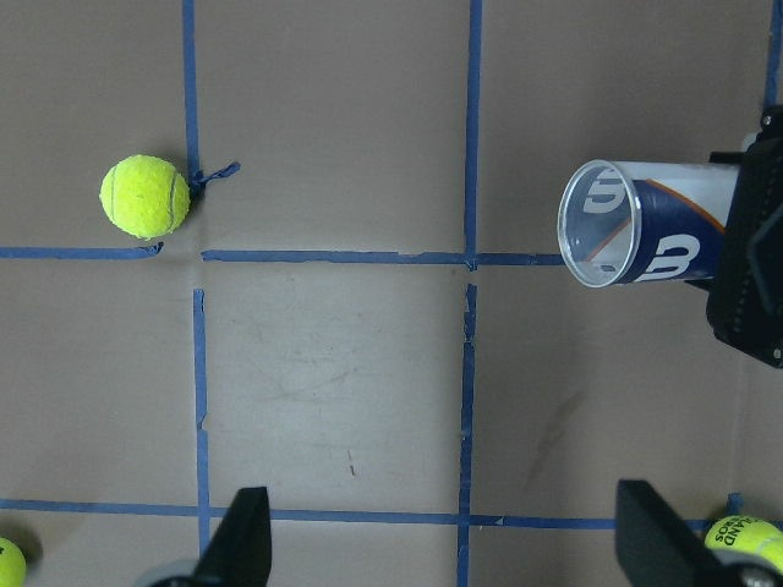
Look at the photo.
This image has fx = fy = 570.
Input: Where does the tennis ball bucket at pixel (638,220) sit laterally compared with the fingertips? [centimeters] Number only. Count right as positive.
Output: +12.1
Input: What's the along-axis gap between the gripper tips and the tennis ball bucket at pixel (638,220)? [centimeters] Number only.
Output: 15.8
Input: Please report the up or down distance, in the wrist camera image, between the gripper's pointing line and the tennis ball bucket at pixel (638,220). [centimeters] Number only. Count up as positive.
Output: +8.2
